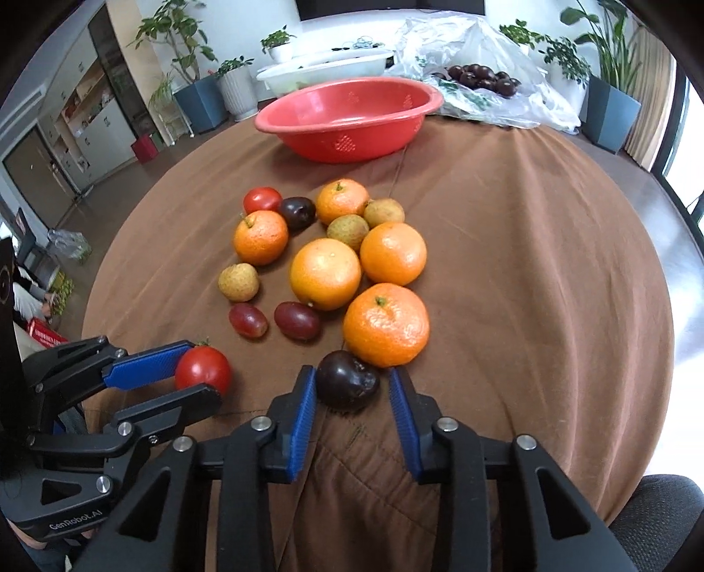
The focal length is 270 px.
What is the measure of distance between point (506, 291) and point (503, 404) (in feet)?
0.20

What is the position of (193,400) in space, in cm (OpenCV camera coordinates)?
(-6.2, 3.7, 8.6)

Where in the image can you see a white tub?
(325, 71)

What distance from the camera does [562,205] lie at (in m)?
0.16

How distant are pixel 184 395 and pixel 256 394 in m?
0.04

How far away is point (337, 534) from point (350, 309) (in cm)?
10.1

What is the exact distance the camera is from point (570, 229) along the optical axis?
147 millimetres

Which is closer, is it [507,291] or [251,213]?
[507,291]

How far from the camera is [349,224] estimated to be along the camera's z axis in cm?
14.4

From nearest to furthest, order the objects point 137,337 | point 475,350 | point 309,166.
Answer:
1. point 475,350
2. point 137,337
3. point 309,166

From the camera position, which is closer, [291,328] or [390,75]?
[291,328]

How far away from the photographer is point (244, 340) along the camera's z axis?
5.51 inches

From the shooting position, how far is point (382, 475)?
9.7 cm

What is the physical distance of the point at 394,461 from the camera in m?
0.10

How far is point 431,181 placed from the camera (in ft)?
0.62

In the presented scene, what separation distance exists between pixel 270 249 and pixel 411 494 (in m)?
0.15

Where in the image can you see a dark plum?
(347,385)

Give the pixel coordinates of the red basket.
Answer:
(347, 118)

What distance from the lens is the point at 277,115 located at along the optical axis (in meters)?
0.22

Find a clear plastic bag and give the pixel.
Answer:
(484,83)

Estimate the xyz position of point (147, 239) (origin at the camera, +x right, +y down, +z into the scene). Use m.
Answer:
(-0.216, -0.069, 0.217)
